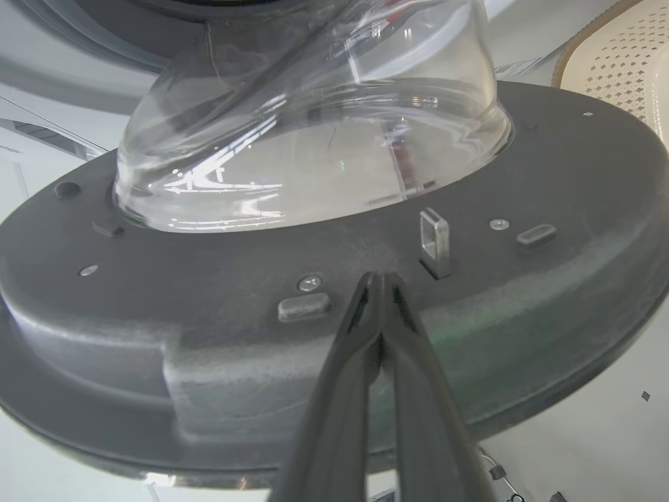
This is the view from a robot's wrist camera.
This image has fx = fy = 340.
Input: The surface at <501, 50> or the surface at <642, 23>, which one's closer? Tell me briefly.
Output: The surface at <642, 23> is closer.
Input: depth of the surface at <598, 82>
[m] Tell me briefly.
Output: Approximately 0.360 meters.
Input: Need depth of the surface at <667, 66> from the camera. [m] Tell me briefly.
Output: Close to 0.345 meters.
